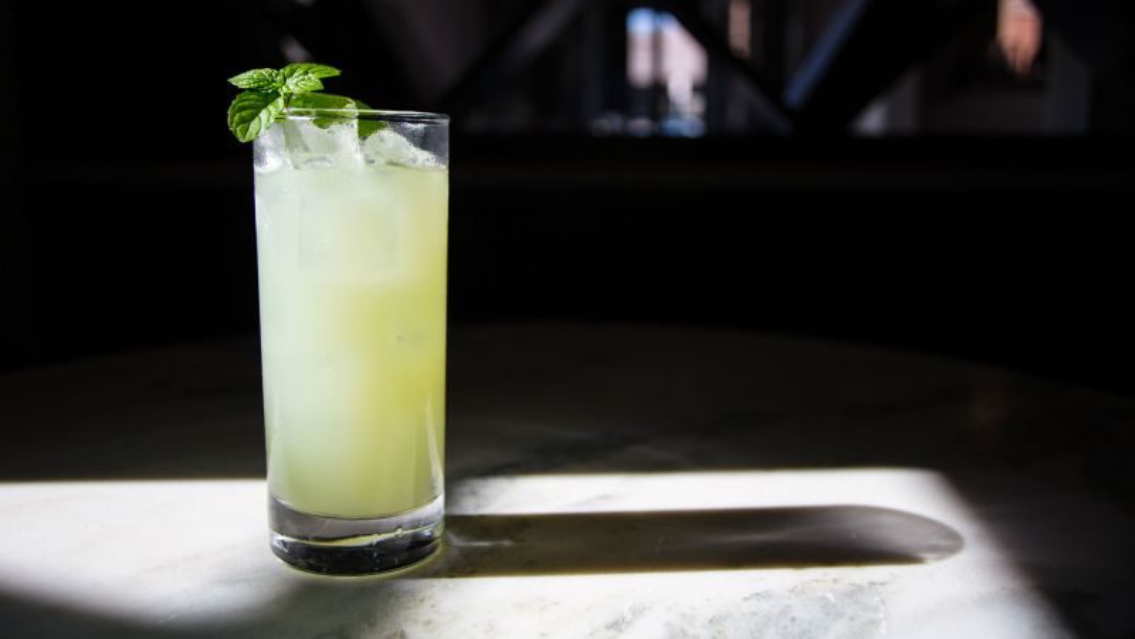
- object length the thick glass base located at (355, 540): 5 cm
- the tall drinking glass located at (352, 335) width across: 6 cm
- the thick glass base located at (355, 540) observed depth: 48 cm
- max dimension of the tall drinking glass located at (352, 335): 15 cm
